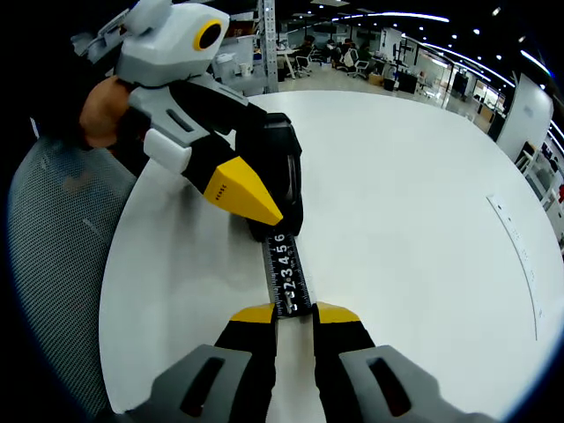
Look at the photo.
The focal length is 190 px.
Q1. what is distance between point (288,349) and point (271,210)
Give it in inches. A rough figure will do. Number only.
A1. 4

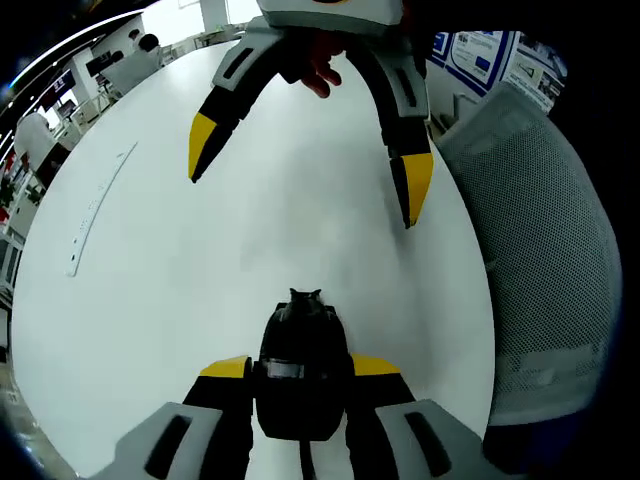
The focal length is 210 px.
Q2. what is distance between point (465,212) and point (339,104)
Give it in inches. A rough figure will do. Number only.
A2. 11

